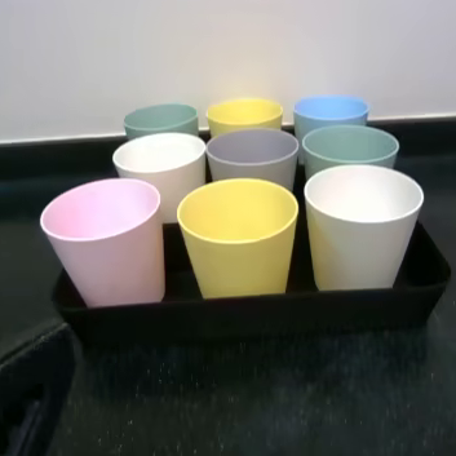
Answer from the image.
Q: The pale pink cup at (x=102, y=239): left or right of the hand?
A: left
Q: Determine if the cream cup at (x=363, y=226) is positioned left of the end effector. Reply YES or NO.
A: NO
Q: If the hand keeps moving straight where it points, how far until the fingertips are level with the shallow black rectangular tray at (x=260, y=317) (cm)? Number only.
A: 14
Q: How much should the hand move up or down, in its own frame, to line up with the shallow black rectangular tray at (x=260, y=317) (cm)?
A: down by 10
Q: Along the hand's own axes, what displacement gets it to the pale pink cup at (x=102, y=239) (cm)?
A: left by 10; down by 4; forward by 14
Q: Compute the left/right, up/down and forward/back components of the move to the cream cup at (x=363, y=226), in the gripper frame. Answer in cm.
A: right by 6; down by 4; forward by 15
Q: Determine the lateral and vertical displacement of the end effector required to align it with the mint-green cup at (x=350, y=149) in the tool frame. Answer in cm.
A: right by 7; down by 3
